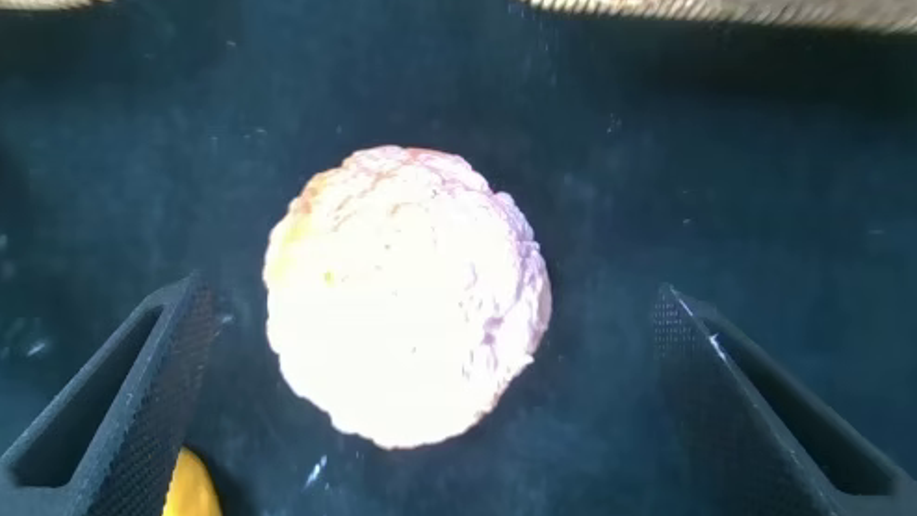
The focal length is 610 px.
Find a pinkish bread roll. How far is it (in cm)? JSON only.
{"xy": [405, 299], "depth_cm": 13.0}
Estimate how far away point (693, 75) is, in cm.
16.2
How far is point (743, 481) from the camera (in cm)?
9.2
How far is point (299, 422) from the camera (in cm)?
19.4
